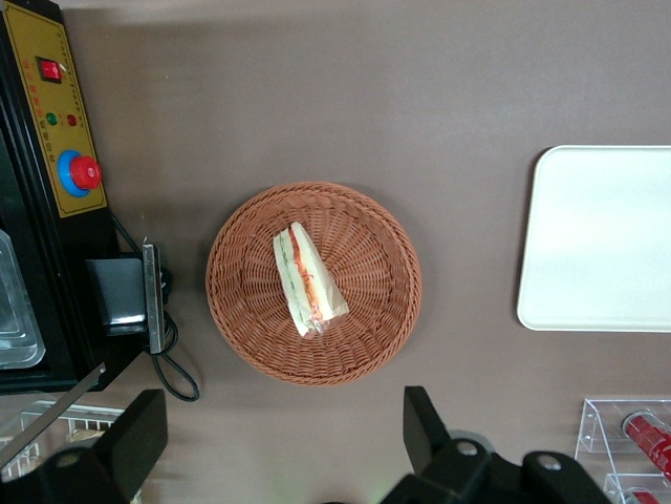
Tell me the distance between the spot at pixel (326, 254) and the spot at pixel (118, 407). Measure in cm. Leave out the unit.
45

Please report the distance between the lens and the spot at pixel (96, 467). Measure in cm. Leave out the unit.
10

please estimate depth for the spot at pixel (326, 254)
Measure in cm. Leave out the unit.
58

Along the viewing direction, how far away is the spot at pixel (118, 407)? Measure in cm. Leave out the unit.
69

Which one is deeper in the image, the spot at pixel (405, 427) or the spot at pixel (544, 329)?
spot at pixel (544, 329)

Between the spot at pixel (450, 70) and the spot at pixel (56, 464), what's closest to the camera?
spot at pixel (56, 464)

Measure the straight-line distance from the spot at pixel (96, 467) to the spot at pixel (450, 70). Measure in cm. Leave out the unit.
55

